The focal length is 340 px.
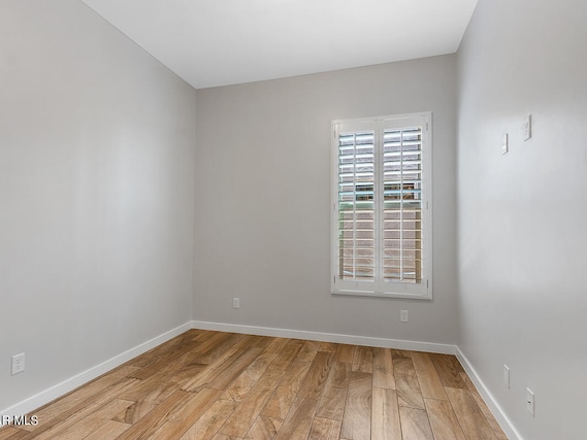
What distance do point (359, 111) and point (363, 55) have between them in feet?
1.69

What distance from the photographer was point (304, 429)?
192 cm

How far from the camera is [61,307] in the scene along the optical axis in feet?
7.58

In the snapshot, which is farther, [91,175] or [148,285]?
[148,285]

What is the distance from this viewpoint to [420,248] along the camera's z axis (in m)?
3.18

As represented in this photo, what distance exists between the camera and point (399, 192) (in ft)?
10.6

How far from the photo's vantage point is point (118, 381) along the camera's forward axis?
8.27 feet

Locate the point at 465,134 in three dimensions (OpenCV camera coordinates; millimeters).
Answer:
(1415, -703, 2767)

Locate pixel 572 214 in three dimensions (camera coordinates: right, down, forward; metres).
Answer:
(1.04, -0.02, 1.26)

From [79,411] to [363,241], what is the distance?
101 inches

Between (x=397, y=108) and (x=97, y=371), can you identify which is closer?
(x=97, y=371)

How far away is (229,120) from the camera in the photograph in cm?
383

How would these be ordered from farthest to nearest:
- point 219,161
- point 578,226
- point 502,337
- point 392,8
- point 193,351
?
point 219,161 > point 193,351 > point 392,8 > point 502,337 > point 578,226

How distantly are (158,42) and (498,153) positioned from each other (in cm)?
288

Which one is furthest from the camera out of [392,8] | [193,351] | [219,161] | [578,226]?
[219,161]

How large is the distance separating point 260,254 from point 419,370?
188cm

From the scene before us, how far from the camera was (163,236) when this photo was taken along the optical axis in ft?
11.2

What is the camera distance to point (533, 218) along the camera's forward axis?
5.14 ft

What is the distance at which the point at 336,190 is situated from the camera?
344 cm

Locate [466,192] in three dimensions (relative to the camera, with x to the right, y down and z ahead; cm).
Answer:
(141, -23, 273)

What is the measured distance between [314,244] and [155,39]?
2390 mm

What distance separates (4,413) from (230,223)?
234 cm
